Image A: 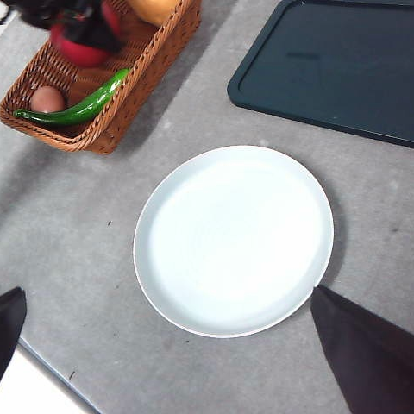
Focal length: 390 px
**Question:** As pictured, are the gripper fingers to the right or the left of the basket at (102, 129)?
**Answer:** right

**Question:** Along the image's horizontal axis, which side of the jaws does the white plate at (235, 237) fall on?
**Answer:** right

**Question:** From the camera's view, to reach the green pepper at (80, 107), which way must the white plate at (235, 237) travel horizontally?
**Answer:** left

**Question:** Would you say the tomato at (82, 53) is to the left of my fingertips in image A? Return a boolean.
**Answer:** true

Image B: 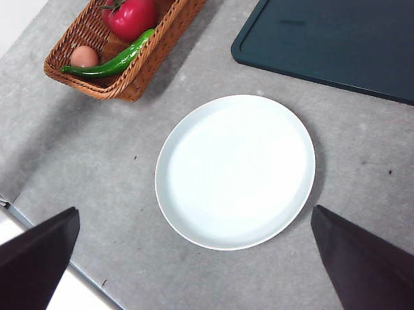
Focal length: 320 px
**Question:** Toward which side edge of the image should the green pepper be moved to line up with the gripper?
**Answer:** right

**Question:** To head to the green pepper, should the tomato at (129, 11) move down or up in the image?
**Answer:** down

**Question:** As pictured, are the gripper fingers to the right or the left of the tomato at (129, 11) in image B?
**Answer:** right

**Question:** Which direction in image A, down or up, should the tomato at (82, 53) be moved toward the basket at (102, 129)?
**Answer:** down

